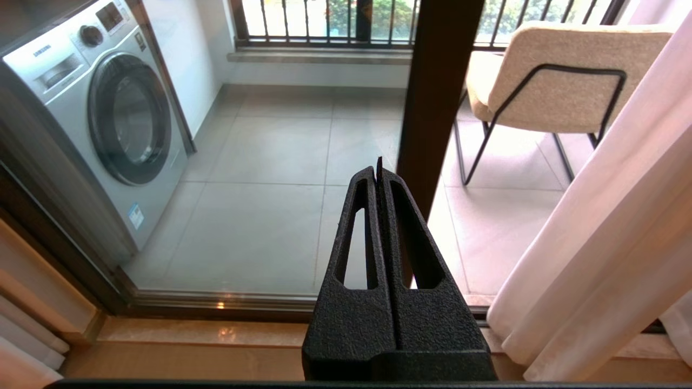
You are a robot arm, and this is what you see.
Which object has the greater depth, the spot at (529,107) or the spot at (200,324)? spot at (529,107)
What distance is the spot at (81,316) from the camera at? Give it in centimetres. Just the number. 110.4
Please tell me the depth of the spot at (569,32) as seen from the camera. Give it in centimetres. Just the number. 106.1
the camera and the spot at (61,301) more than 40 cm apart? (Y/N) Y
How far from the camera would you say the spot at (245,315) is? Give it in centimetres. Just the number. 111.1
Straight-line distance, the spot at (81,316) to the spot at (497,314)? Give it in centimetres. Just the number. 131.1
